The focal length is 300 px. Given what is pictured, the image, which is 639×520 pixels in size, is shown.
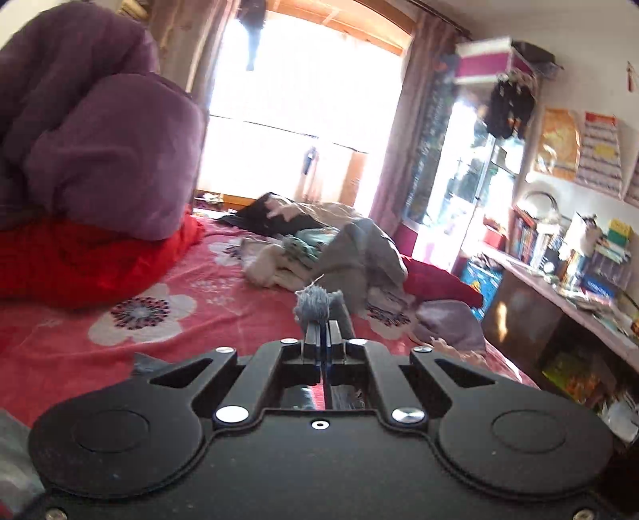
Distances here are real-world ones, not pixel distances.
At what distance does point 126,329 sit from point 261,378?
49.4 cm

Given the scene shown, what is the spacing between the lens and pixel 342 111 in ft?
10.518

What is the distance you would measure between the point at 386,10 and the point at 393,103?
88.3 cm

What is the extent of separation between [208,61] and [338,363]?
86.76 inches

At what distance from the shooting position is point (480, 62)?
1552 millimetres

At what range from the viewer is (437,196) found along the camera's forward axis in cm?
201.7

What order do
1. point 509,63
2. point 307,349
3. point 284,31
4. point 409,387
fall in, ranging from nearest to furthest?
point 409,387 < point 307,349 < point 509,63 < point 284,31

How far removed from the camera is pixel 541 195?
1.475 m

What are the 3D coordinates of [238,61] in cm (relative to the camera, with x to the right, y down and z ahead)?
(-75.8, -180.6, 222.7)

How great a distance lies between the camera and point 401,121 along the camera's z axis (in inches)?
83.81

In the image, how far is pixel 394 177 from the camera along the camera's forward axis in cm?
227.9

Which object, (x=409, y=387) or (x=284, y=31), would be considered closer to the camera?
(x=409, y=387)

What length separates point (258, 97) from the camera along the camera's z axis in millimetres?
2967

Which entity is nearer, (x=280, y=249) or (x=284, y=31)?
(x=280, y=249)

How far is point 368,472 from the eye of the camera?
4.4cm

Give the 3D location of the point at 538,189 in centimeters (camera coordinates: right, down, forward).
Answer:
(139.8, -44.5, 150.1)

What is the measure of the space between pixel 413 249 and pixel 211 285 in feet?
5.890

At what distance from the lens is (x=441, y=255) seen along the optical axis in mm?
1908

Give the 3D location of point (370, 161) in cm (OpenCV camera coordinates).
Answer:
(43.0, -84.8, 247.1)

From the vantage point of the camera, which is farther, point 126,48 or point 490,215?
point 490,215

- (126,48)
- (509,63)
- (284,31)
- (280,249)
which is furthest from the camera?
(284,31)

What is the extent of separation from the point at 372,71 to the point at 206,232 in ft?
10.336

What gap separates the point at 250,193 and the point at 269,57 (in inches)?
64.49
